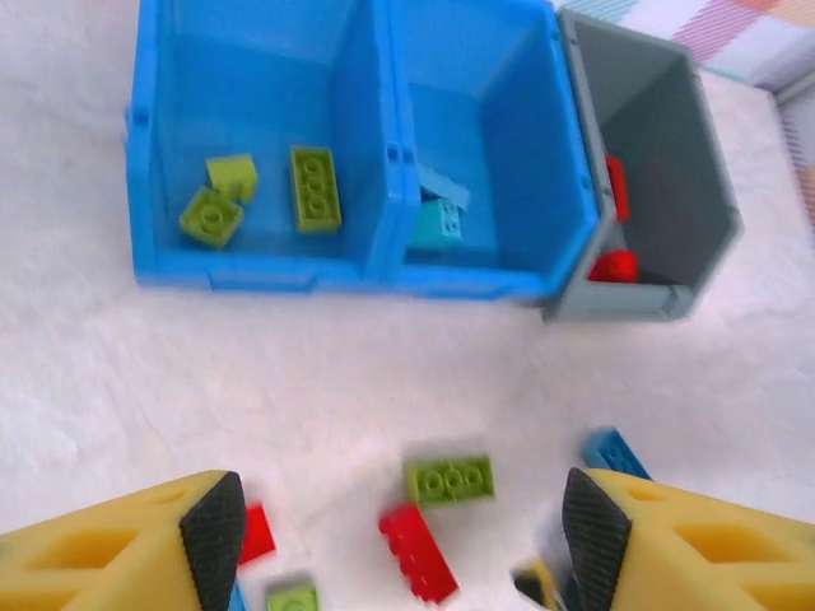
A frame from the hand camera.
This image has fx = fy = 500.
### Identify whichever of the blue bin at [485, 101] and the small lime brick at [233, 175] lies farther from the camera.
the blue bin

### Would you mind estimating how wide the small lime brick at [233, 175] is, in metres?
approx. 0.032 m

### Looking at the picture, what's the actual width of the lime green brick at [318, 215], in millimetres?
approx. 32 mm

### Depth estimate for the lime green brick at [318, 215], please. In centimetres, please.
approx. 37.9 cm

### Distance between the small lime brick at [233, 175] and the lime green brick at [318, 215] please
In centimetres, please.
approx. 6.7 cm

